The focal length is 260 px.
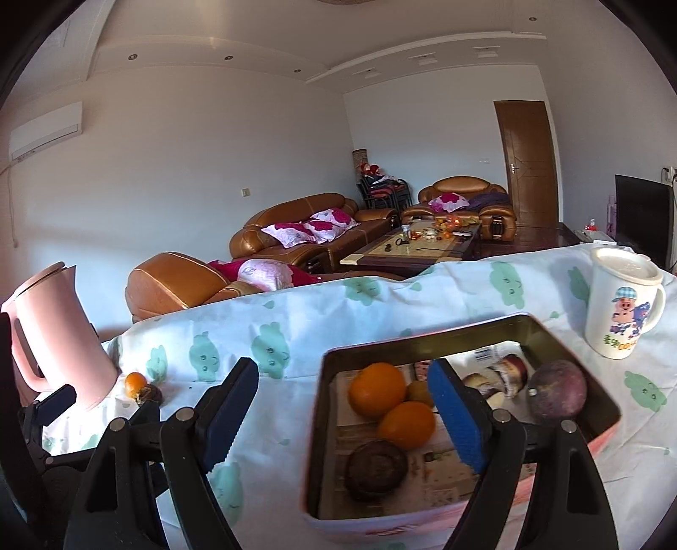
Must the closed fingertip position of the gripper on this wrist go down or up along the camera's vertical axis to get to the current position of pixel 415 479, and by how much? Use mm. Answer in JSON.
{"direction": "down", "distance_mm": 87}

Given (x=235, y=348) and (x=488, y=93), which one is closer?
(x=235, y=348)

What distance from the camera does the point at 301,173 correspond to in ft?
10.769

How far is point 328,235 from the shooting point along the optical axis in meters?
2.622

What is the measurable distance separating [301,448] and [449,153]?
14.470 feet

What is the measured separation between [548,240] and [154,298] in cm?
421.6

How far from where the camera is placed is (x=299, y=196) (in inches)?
129.47

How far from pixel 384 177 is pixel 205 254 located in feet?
9.695

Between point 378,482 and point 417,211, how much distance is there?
3531 mm

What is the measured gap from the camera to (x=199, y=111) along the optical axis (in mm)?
1943

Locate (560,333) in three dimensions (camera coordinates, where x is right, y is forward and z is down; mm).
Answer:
(249, 214, 48)

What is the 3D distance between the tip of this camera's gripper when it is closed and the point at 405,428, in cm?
6.9

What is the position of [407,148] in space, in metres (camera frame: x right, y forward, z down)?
(1.109, 3.776, -2.395)

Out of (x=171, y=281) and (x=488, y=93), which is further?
(x=488, y=93)

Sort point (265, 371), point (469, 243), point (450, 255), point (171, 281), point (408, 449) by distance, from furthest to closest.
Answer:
point (469, 243)
point (450, 255)
point (171, 281)
point (265, 371)
point (408, 449)

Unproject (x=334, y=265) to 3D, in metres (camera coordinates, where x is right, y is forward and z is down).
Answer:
(-0.066, 2.356, -0.233)

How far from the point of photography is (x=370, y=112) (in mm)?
3769

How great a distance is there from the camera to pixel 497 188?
3.049 metres

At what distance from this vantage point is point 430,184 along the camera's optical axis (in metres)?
3.843

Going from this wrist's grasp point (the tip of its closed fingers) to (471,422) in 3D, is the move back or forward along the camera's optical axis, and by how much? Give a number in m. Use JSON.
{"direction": "back", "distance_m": 0.061}

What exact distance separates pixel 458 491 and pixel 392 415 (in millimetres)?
73

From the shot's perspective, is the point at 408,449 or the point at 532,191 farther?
the point at 532,191

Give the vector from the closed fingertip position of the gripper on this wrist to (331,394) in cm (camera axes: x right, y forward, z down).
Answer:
(-1.0, 8.9, 5.5)

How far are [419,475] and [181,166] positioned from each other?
2.749 m

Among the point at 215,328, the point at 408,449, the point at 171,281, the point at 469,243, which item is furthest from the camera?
the point at 469,243

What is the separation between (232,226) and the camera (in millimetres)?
2531

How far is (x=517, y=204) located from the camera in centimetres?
328.2
